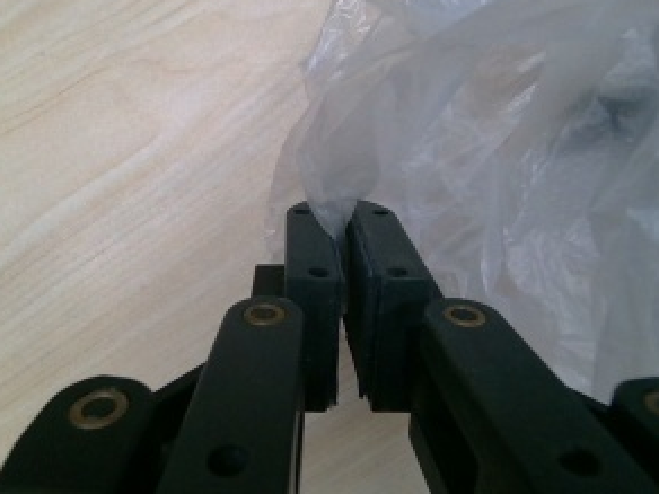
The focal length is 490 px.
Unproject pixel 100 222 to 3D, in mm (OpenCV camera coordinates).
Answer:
(-66, -7, 136)

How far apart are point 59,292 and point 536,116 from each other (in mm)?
135

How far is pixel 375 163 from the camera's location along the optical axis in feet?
0.389

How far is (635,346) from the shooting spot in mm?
110

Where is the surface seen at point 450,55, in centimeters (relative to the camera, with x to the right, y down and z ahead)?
(3.0, -4.8, 12.2)

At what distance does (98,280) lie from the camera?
135 millimetres

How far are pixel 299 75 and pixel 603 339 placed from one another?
0.332 ft

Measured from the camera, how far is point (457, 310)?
0.255 feet

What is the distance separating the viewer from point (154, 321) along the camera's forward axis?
133 mm

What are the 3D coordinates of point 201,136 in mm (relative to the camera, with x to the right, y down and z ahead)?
(-37, -32, 137)

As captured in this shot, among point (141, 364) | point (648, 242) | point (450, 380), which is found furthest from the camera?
point (141, 364)

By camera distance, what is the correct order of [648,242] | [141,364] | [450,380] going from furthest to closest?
[141,364], [648,242], [450,380]

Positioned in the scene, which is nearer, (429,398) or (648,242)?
(429,398)

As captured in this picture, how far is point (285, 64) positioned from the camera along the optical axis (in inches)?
5.44

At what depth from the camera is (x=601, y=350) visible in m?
0.111

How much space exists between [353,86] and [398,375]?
0.233 feet

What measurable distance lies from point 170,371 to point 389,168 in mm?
79

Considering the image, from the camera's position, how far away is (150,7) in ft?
0.466

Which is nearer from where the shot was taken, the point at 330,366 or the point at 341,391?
the point at 330,366

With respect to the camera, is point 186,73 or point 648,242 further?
point 186,73

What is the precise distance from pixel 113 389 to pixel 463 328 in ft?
0.161

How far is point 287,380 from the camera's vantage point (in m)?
0.062

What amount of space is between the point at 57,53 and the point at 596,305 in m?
0.162
